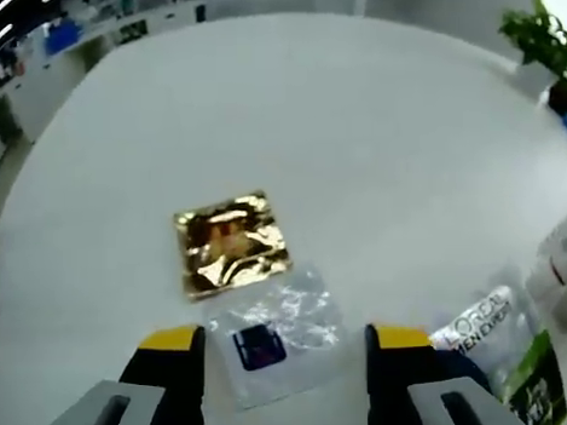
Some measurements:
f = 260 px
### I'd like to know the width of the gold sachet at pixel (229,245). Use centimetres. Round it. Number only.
6

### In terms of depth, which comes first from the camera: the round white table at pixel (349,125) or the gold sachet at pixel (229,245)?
gold sachet

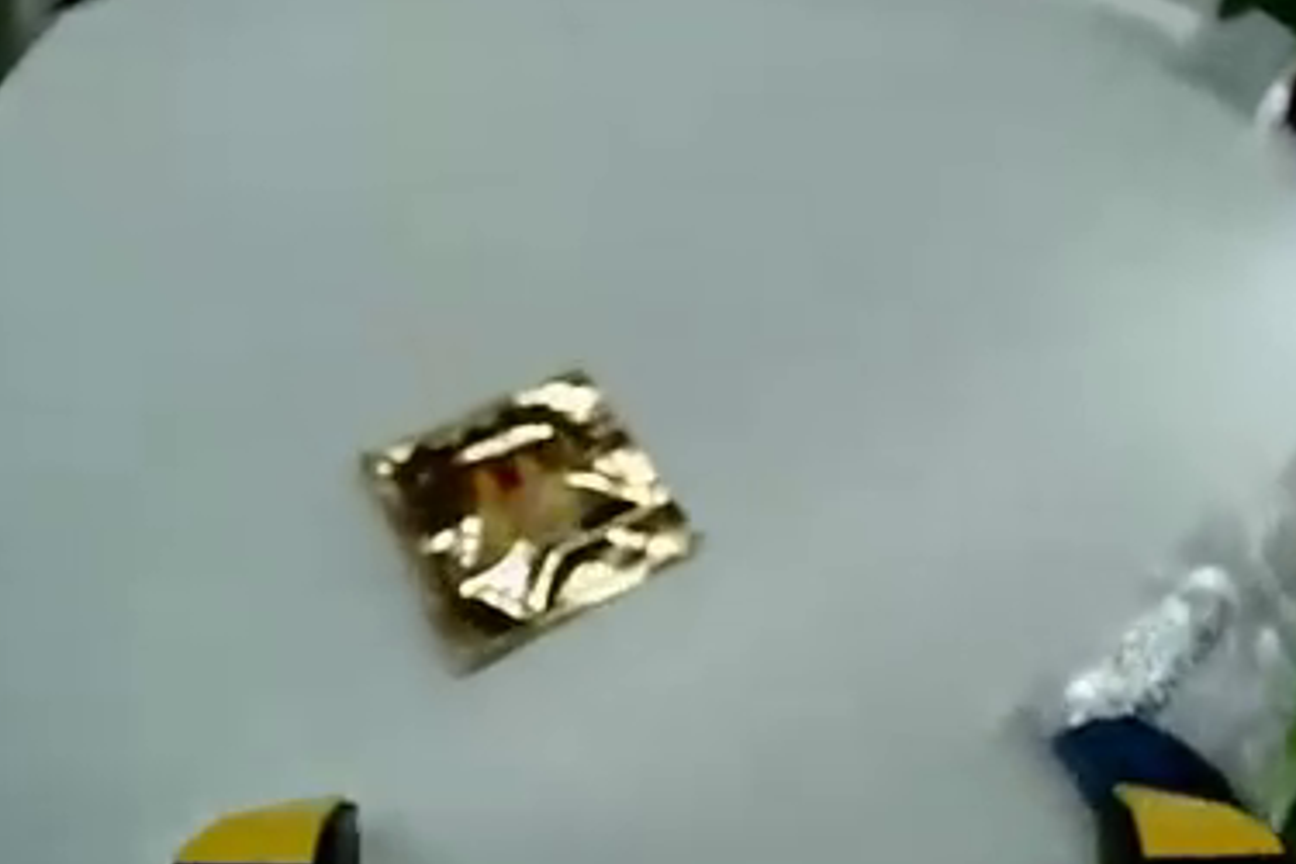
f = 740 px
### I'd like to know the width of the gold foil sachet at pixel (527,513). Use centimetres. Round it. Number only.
6

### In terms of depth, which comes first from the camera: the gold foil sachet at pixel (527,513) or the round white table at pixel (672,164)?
gold foil sachet

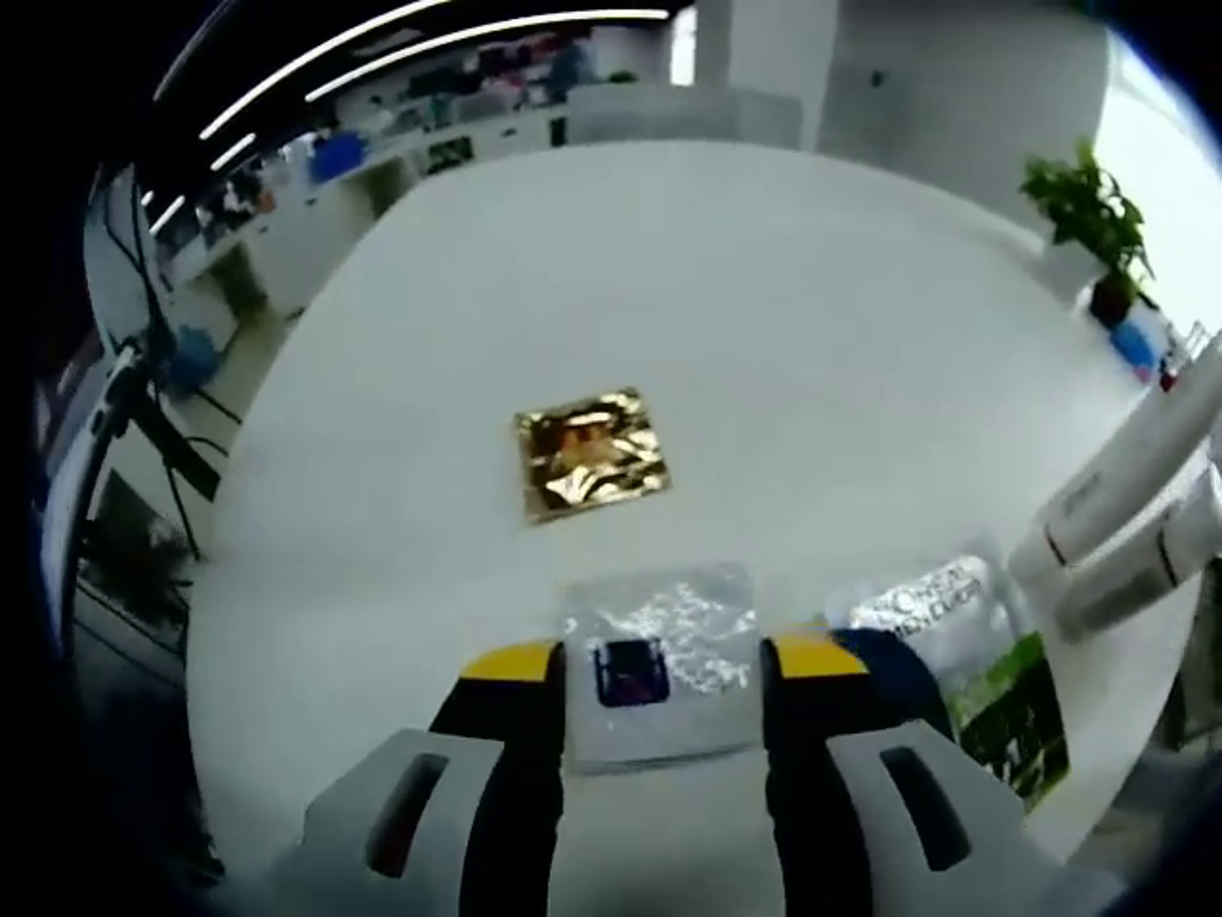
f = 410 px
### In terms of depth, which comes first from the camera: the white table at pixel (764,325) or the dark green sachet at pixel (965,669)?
dark green sachet

